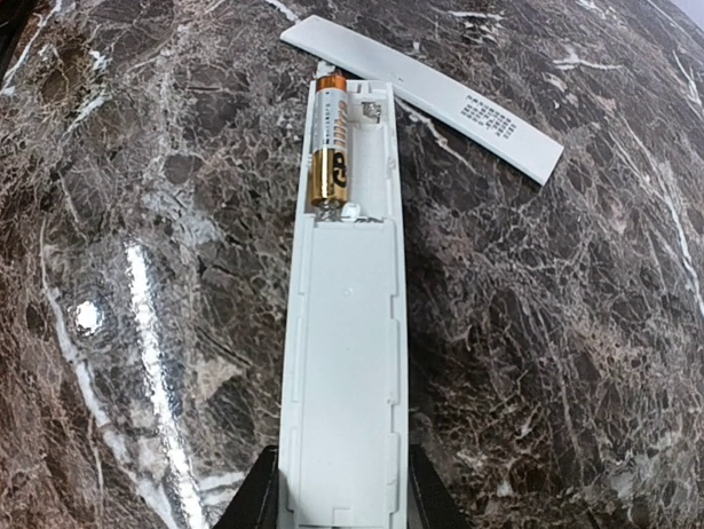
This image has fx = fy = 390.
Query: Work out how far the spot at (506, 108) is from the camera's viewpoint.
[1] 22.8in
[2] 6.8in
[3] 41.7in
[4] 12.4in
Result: 2
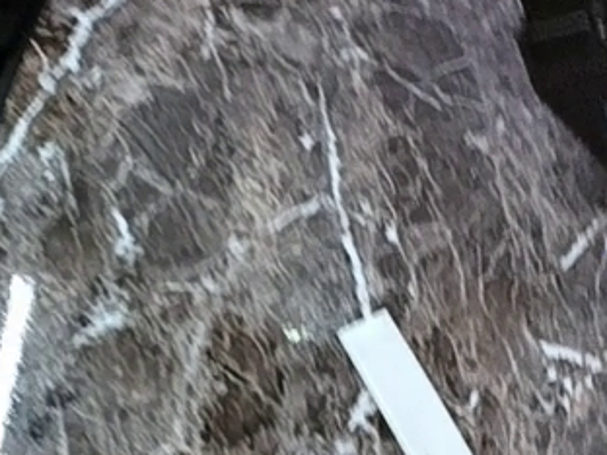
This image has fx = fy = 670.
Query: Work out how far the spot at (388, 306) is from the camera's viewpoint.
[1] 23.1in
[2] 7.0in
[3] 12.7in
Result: 3
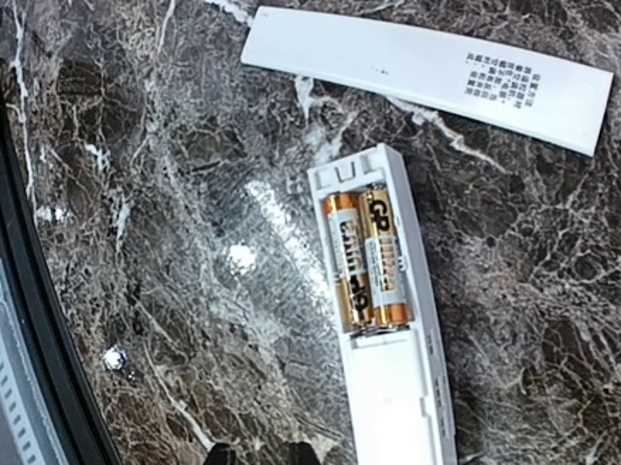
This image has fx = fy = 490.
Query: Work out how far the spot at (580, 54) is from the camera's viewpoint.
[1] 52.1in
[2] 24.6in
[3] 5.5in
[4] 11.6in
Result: 3
